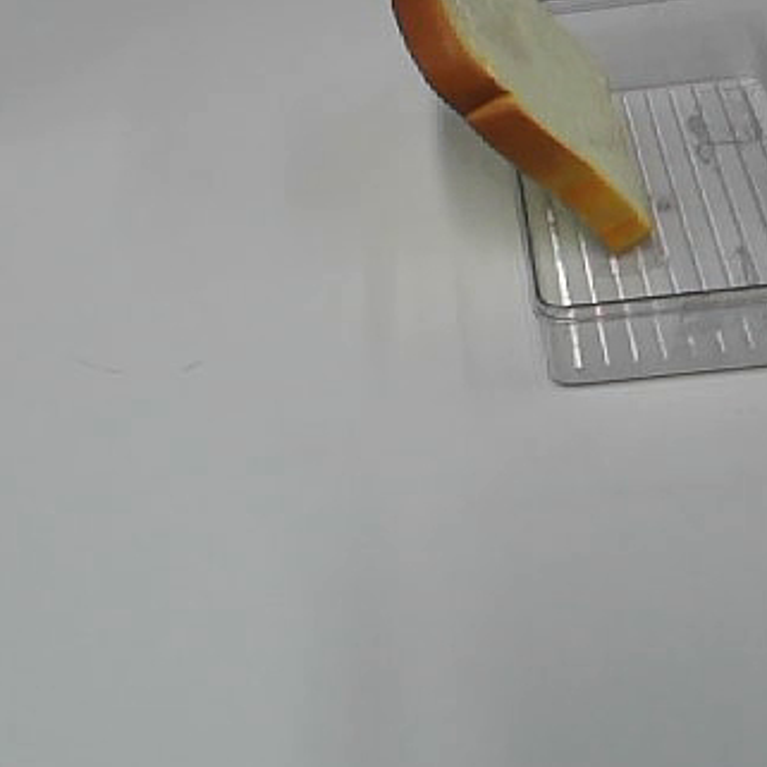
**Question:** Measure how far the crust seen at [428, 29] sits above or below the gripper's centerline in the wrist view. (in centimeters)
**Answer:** up: 3.5 cm

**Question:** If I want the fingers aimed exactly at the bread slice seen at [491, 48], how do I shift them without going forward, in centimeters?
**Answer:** right: 4.0 cm, up: 2.7 cm

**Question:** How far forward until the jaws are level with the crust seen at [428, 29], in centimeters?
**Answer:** about 33.2 cm

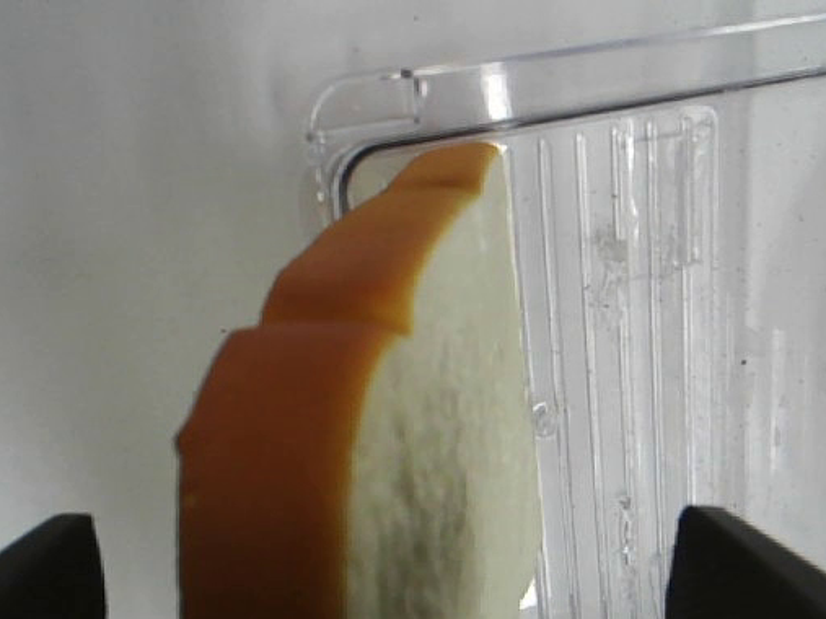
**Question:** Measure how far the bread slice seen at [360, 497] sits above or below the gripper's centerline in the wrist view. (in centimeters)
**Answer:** up: 2.9 cm

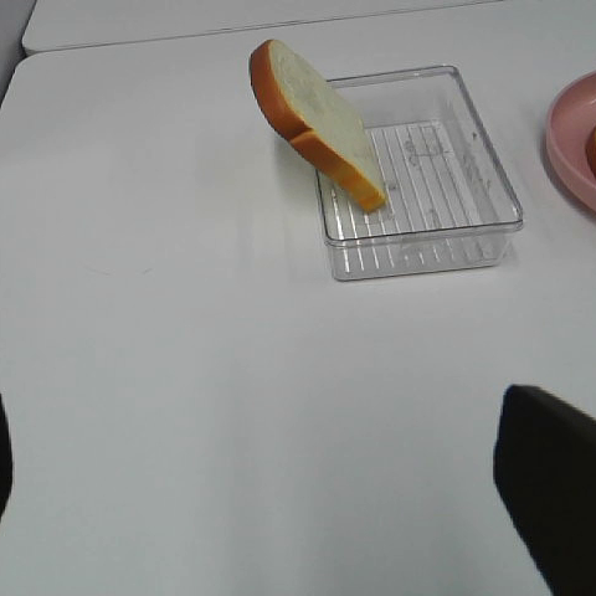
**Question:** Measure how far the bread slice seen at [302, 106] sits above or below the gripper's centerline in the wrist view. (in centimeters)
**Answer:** up: 2.7 cm

